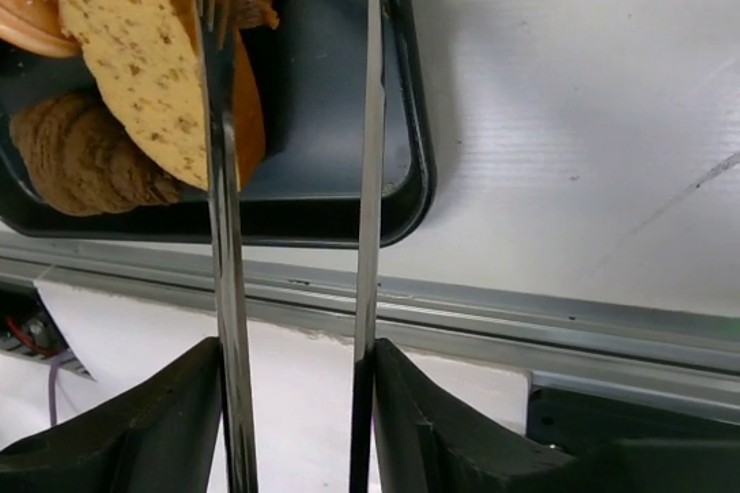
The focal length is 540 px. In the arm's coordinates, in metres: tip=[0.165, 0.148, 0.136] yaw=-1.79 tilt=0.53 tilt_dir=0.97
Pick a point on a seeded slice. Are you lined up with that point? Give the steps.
Seeded slice: pixel (148, 64)
Where the gripper would land: (424, 186)
Error right in the image ≈ -0.119 m
Error up in the image ≈ 0.038 m
Image right, in the arm's axes = (cos(yaw), sin(yaw)) = (cos(-1.79), sin(-1.79)) = (-0.217, -0.976)
Image up, in the arm's axes = (-sin(yaw), cos(yaw)) = (0.976, -0.217)
Move = error right * image right + error up * image up = -0.119 * (-0.217, -0.976) + 0.038 * (0.976, -0.217) = (0.063, 0.108) m
New position = tip + move = (0.165, 0.148) + (0.063, 0.108) = (0.228, 0.256) m
Length of the move = sqrt(0.063^2 + 0.108^2) = 0.125 m
Lined up (within 0.02 m)? 0.125 >= 0.02, so no
